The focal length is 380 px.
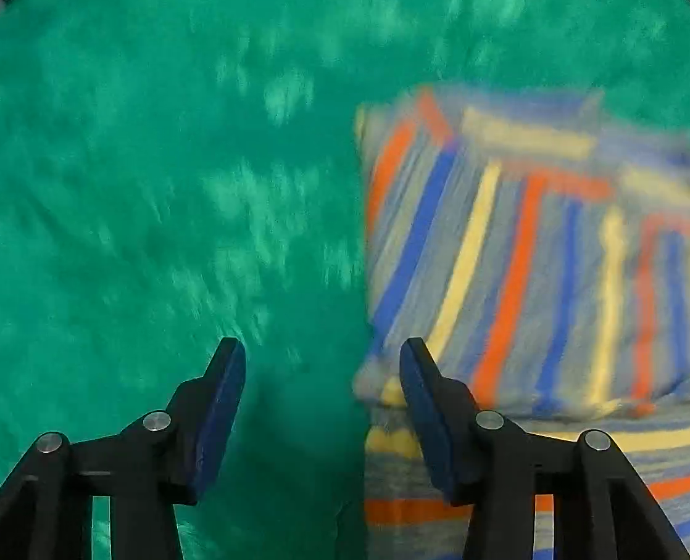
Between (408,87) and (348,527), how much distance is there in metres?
0.24

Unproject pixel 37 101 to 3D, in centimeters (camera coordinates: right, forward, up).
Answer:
(-30.6, 25.6, 17.4)

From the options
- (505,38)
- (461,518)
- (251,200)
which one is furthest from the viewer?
(505,38)

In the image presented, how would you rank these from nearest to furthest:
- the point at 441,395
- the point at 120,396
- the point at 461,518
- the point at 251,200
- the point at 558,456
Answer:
the point at 558,456
the point at 441,395
the point at 461,518
the point at 120,396
the point at 251,200

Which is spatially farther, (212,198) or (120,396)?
(212,198)

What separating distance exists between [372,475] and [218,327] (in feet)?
0.29

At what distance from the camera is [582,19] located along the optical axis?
269mm

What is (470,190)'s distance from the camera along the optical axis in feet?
0.58

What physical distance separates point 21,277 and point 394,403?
0.741 feet

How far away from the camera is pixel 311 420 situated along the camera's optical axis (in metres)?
0.14

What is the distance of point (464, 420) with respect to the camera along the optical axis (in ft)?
0.27

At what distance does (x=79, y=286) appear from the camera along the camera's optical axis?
0.559ft

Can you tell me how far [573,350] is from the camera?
0.13 meters

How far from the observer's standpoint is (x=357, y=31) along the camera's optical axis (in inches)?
9.95

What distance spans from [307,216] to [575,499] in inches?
6.28

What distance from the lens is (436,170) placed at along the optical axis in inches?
7.30

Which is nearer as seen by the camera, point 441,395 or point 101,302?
point 441,395

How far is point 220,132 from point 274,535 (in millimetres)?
215

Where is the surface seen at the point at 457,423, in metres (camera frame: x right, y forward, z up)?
(0.026, 0.082, -0.034)

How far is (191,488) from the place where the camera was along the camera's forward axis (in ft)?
0.21

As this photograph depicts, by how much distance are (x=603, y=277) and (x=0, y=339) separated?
330 millimetres

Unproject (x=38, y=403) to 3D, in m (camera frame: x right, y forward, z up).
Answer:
(-0.155, 0.142, -0.068)

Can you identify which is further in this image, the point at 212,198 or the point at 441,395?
the point at 212,198
